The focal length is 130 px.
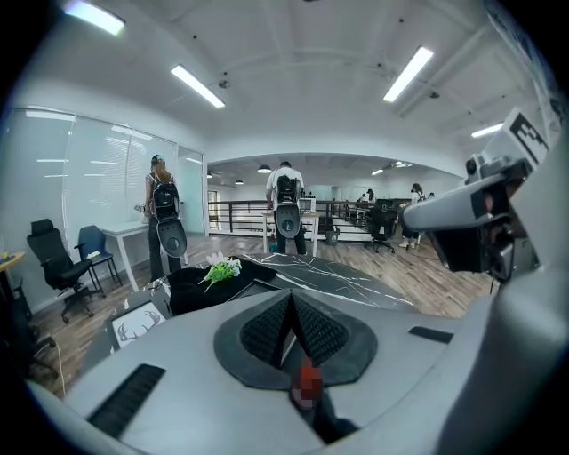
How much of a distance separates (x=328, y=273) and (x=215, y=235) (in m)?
3.894

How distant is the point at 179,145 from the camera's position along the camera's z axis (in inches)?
88.95

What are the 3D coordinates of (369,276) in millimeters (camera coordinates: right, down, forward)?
(290, 183, 419)

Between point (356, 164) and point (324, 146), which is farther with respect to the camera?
point (356, 164)

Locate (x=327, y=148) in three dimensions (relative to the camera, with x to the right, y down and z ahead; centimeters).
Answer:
(91.9, -178.1, 279.5)

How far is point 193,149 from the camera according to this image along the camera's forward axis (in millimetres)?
2687

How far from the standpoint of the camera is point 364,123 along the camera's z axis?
2520 mm

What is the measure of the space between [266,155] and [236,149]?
848mm

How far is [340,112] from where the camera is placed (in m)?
2.538

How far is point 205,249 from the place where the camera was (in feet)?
8.186

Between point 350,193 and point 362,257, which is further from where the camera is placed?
point 350,193

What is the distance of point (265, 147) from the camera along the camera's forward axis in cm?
298.7

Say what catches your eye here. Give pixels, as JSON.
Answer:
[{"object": "antler drawing", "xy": [137, 324]}]

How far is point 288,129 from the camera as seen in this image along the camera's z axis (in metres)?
2.817

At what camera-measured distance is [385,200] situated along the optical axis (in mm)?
2095

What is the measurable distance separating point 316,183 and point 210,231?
3922 mm

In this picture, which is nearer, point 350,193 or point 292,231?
point 292,231

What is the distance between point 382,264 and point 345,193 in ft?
11.022
